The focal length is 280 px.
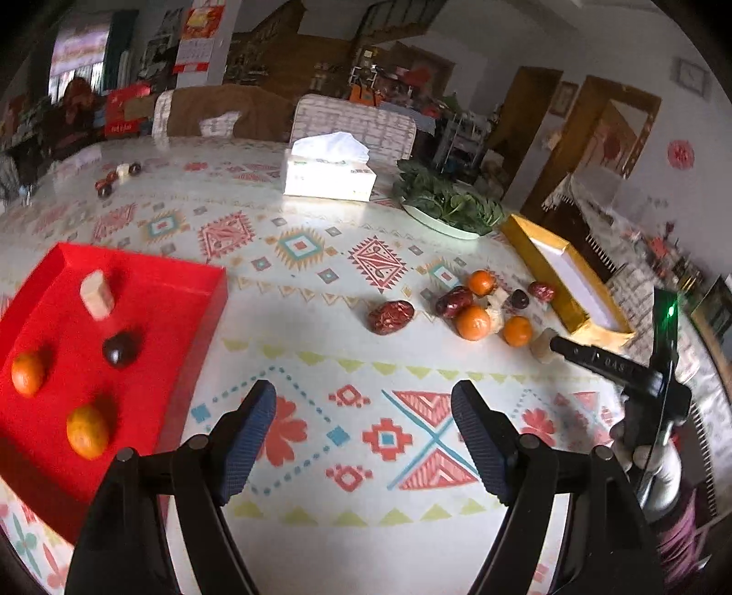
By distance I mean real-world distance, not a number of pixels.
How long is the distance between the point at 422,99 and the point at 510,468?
3.009m

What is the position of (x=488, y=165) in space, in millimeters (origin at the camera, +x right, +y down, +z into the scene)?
(1583, -1832, 3017)

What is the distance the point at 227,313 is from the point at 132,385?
0.329ft

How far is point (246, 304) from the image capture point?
0.746 ft

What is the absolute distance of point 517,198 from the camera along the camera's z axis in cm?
253.5

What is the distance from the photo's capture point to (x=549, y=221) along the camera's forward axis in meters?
1.510

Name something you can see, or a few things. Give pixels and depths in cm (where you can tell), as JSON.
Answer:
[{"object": "pale chunk", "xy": [96, 293]}, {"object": "red tray", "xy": [183, 293], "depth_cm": 20.9}, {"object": "dark plum", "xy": [120, 349]}, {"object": "patterned counter", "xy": [320, 365], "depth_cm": 20.8}]

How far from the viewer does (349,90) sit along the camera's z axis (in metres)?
1.901

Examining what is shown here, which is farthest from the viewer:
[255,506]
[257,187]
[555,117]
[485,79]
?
[485,79]

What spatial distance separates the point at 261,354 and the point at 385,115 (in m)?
0.865

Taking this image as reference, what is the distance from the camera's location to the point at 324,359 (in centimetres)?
21.3

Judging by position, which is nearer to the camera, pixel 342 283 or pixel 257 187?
pixel 342 283

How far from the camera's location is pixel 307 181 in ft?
1.195

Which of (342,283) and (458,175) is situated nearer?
(342,283)

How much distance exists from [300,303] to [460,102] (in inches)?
188.76

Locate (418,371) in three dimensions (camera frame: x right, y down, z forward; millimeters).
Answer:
(45, 53, 229)

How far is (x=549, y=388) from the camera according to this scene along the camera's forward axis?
25.7 cm

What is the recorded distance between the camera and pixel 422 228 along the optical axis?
0.420m
